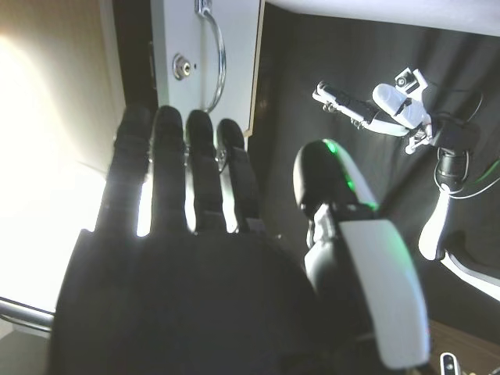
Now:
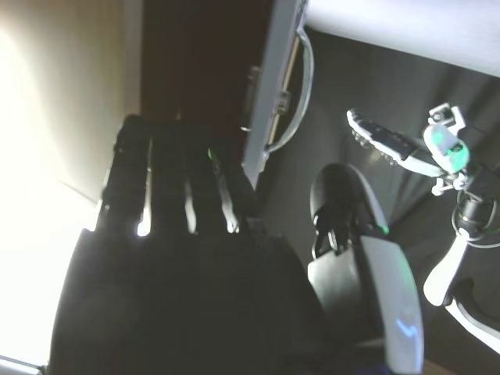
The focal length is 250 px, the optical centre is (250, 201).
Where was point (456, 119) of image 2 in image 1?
[419, 81]
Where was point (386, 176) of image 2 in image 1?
[378, 145]
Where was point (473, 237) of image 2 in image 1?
[454, 190]
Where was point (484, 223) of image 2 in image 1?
[462, 175]
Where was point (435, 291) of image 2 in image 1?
[425, 244]
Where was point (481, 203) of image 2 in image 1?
[454, 156]
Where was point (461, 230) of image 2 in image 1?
[443, 185]
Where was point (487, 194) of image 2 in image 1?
[458, 145]
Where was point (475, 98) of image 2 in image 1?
[456, 58]
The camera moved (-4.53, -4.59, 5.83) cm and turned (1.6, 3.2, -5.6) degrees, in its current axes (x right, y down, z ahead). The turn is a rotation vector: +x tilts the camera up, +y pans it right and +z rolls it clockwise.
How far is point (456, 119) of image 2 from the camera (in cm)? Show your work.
In image 1: (419, 81)
Lens distortion: too large to triangulate
Estimated depth: about 41.8 cm
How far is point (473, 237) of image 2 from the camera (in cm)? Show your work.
In image 1: (454, 190)
Lens distortion: too large to triangulate
Estimated depth: about 47.2 cm
